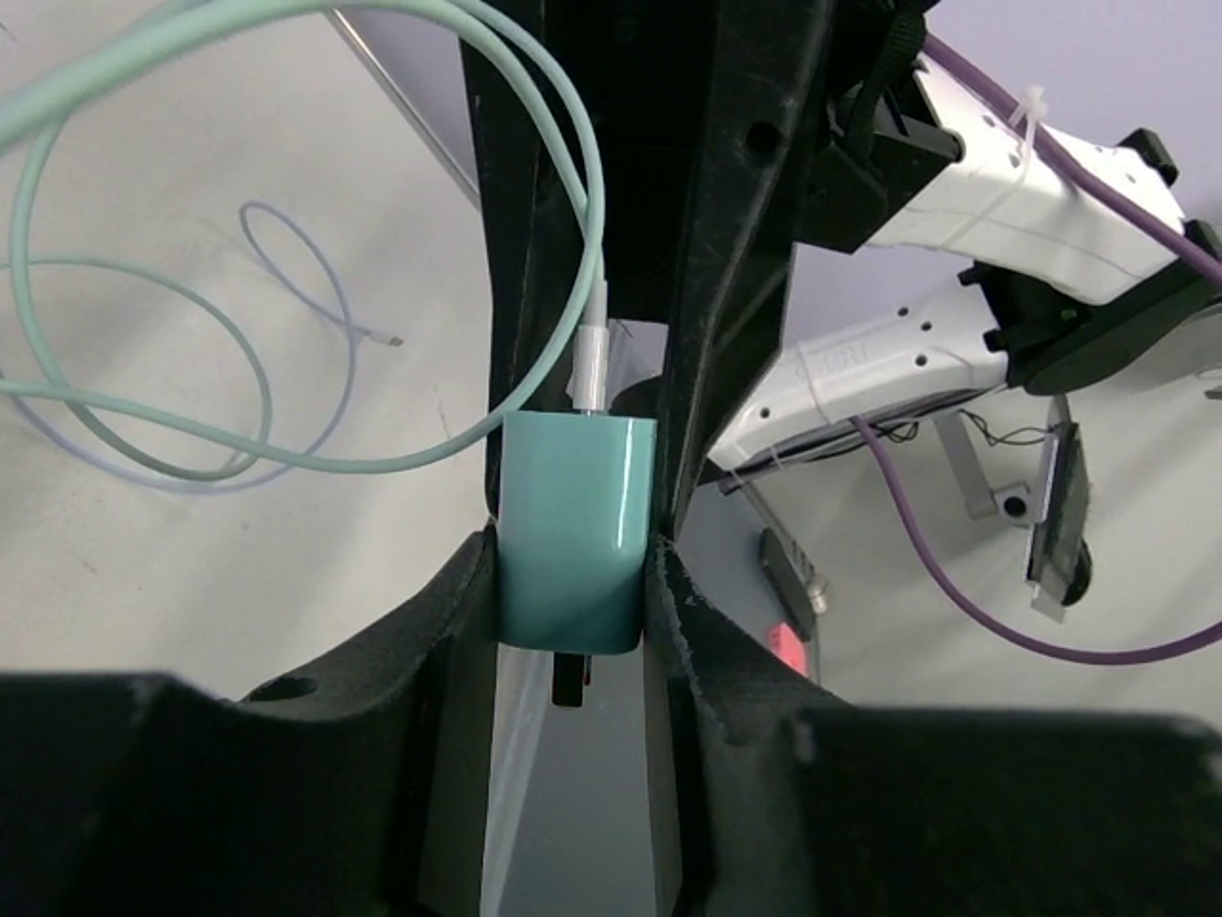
Q1. Is the teal plug narrow enough to fit in the gripper, which opens to 1.8 inches?
A1. Yes

Q2. The dark prong is the goal: which vertical direction on screen gets the short white connector there?
A2. down

Q3. In the image, is the teal plug down or up with respect to the short white connector?
A3. down

